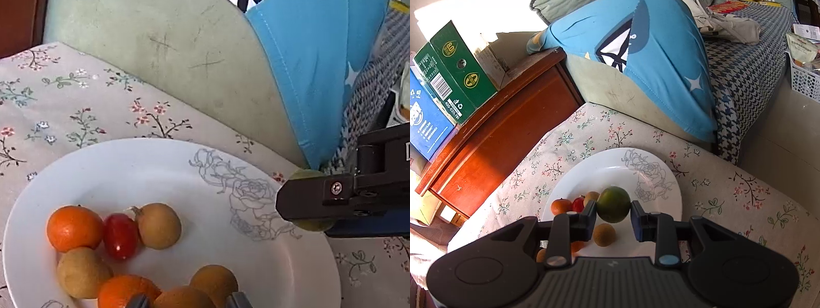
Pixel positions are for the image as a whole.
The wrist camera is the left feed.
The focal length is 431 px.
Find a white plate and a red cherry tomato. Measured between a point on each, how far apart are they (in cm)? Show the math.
White plate: at (249, 171), depth ≈ 31.9 cm
Red cherry tomato: at (121, 236), depth ≈ 23.8 cm
Gap in the image plane ≈ 9.2 cm
Depth gap = 31.9 − 23.8 = 8.1 cm
Straight-line distance = √(gap in the image plane² + depth gap²) = √(9.2² + 8.1²) = 12.3 cm
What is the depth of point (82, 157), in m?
0.29
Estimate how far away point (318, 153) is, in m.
0.36
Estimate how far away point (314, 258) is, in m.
0.27
